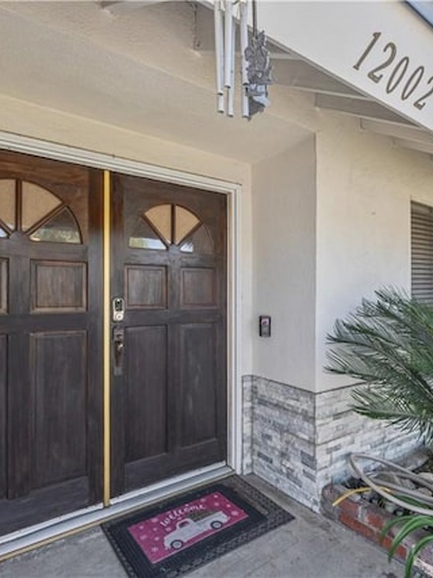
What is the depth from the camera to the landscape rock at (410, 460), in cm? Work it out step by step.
Edges: (400, 466), (429, 451)
Physical size across the line of sight: about 29.2 cm
Size in pixels = sqrt((429 - 400)^2 + (466 - 451)^2) = 33 px
Focal length: about 360 px
Depth = focal length * physical size / size in pixels = 360 * 29.2 / 33 = 318.5 cm
